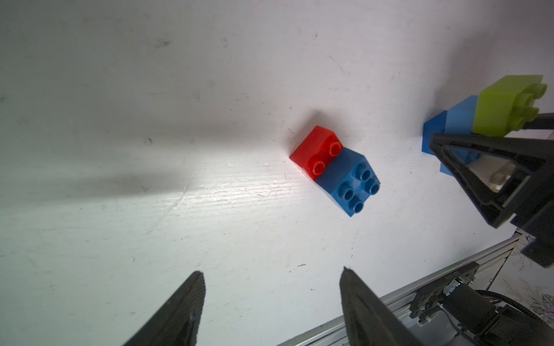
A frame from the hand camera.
<question>Is the width of the joined red brick at 315,151 above 2 centimeters? True or false?</question>
<answer>true</answer>
<question>What is the Euclidean distance between the lime green brick at 503,107 and the joined red brick at 315,151? No need to be exact. Use a full sentence.</question>
<answer>The straight-line distance between the lime green brick at 503,107 and the joined red brick at 315,151 is 14 centimeters.</answer>
<question>Camera distance of the table at 149,209? No need to be exact. Use a full sentence.</question>
<answer>The table at 149,209 appears at a camera distance of 12 centimeters.</answer>
